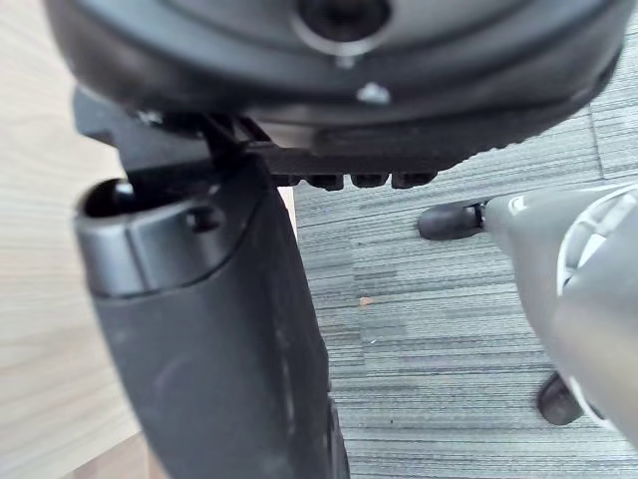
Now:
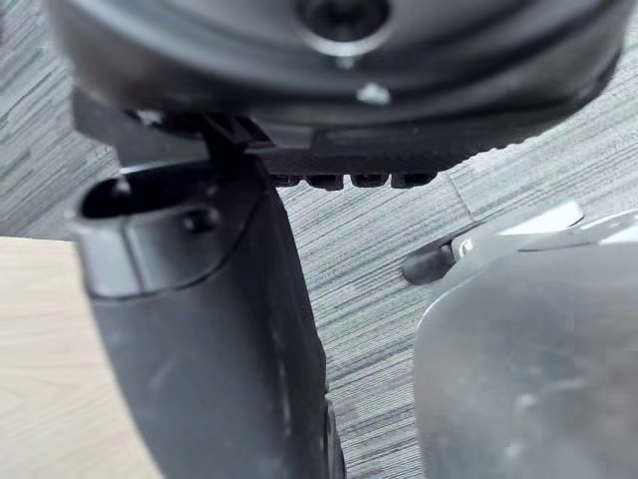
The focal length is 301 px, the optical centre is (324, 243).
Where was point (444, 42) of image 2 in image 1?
on the gripper
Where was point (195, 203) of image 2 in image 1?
on the gripper
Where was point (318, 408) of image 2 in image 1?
on the gripper
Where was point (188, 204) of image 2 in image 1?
on the gripper
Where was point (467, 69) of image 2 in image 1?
on the gripper
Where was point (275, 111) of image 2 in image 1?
on the gripper
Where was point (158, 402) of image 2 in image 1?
moved
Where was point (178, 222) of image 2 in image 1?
on the gripper
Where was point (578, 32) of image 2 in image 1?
on the gripper
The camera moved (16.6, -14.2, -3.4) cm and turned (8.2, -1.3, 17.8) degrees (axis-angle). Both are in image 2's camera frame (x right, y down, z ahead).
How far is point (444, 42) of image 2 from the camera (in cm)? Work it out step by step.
Same point in image 1: it moves with the camera, so can't triangulate
Estimated depth ≈ 4.2 cm
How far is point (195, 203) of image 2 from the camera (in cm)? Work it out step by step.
Same point in image 1: it moves with the camera, so can't triangulate
Estimated depth ≈ 5.0 cm
